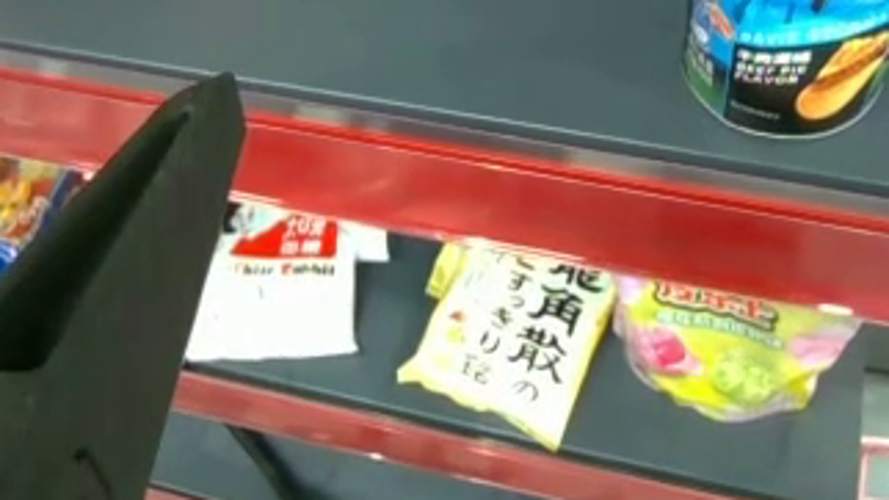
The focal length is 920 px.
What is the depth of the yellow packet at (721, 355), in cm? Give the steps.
Actual span: about 13.4 cm
Endpoints: (622, 339), (823, 372)
Span in the image = sqrt((823 - 622)^2 + (372 - 339)^2) = 204 px
Distance from the camera = focal length * actual span / span in the image = 920 * 13.4 / 204 = 60.4 cm
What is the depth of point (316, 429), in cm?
72.8
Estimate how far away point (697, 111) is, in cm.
30.6
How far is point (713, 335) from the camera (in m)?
0.60
